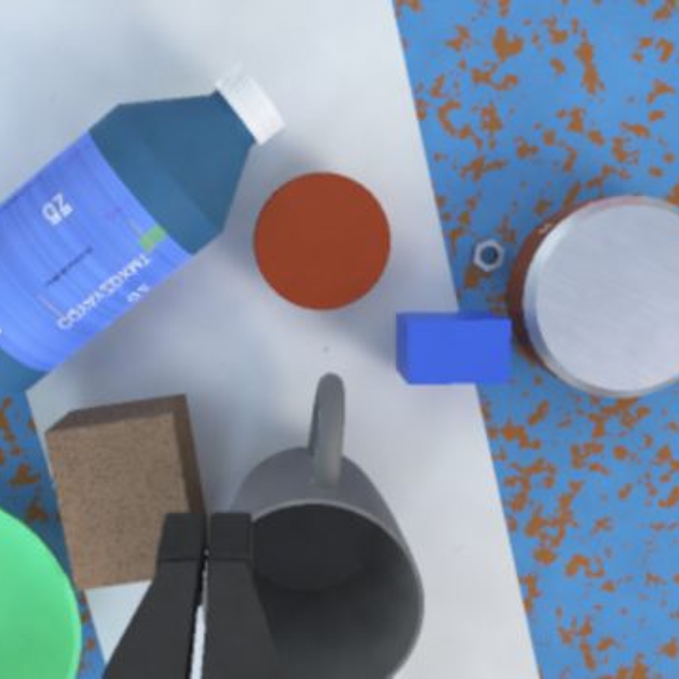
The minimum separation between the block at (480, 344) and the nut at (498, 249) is 2 cm.
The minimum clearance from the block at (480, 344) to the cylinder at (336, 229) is 2 cm.
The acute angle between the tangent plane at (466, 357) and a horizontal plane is 0 deg.
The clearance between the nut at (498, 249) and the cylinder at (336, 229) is 4 cm.
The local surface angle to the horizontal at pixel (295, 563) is 0 deg.
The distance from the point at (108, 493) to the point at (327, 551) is 11 cm.
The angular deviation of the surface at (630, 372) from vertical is 90 deg.
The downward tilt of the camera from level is 81 deg.
